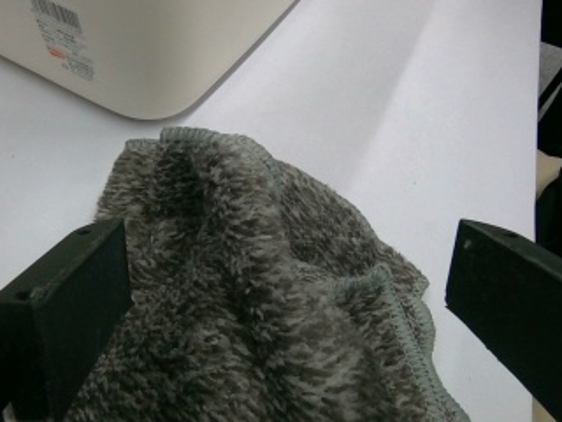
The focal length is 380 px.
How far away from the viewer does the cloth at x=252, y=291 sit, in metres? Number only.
0.096

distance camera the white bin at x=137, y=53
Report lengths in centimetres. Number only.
15.4

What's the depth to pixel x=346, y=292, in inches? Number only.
5.3

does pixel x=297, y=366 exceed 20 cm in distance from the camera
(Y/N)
N

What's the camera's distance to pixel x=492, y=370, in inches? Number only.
6.5

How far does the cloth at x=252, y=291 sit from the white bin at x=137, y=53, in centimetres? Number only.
11.6

